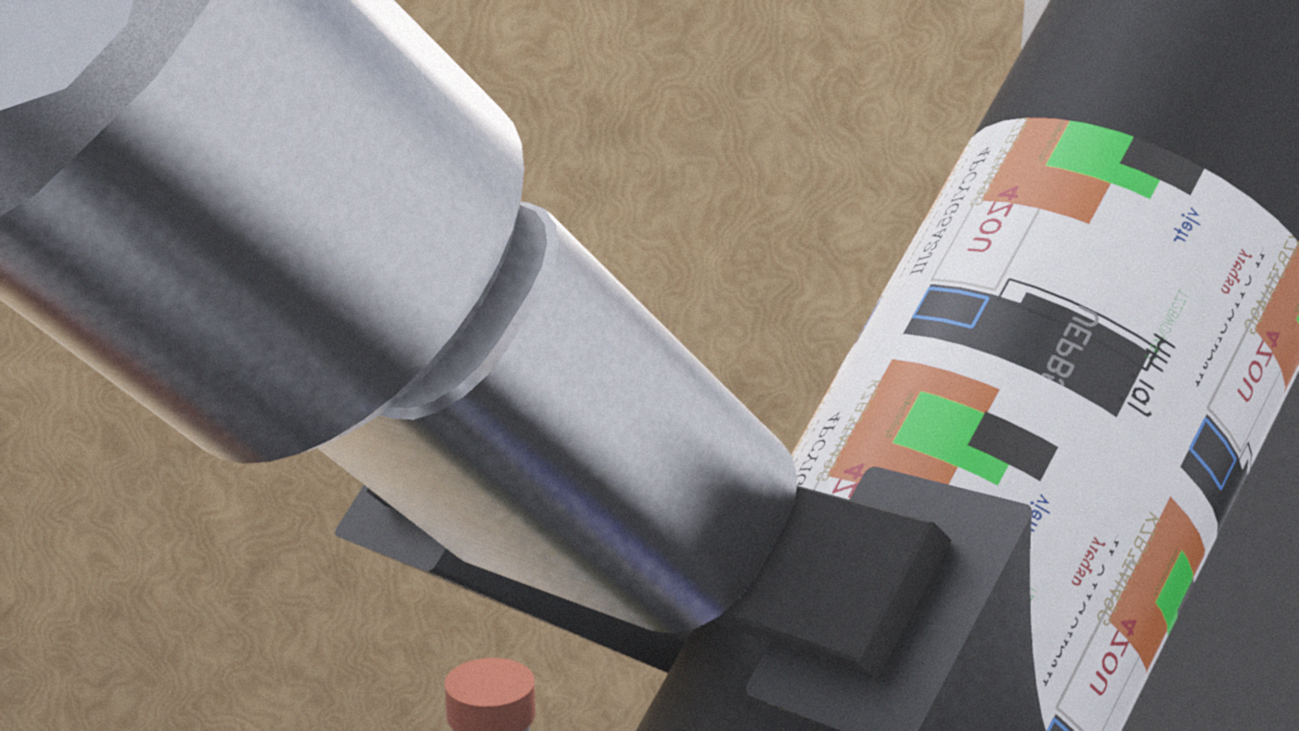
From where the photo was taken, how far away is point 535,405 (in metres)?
0.259

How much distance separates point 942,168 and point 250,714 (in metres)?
0.475

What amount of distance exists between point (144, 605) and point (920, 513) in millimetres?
861

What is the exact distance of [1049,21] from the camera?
1.306ft

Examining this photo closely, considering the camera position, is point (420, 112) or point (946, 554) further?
point (946, 554)

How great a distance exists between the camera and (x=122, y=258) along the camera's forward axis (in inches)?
9.24

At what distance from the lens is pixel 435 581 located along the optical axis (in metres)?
1.087

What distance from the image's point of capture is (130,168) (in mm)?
227

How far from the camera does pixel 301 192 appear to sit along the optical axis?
238 millimetres

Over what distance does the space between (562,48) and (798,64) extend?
0.114 metres

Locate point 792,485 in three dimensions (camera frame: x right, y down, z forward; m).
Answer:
(0.021, 0.017, 0.295)

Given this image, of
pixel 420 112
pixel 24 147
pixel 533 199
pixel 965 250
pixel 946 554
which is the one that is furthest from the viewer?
pixel 533 199

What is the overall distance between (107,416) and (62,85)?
0.865 meters

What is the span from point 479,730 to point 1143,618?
359 mm

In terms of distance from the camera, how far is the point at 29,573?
1076 millimetres

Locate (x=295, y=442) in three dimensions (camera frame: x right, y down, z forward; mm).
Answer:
(-45, 10, 259)

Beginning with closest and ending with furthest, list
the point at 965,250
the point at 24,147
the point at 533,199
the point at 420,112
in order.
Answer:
the point at 24,147, the point at 420,112, the point at 965,250, the point at 533,199

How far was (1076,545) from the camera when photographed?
1.129 feet

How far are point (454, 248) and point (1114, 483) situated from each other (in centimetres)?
14.4

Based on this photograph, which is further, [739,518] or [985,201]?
[985,201]

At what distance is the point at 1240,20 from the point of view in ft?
1.223

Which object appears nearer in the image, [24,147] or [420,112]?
[24,147]

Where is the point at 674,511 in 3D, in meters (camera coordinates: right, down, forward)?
(0.003, 0.020, 0.278)
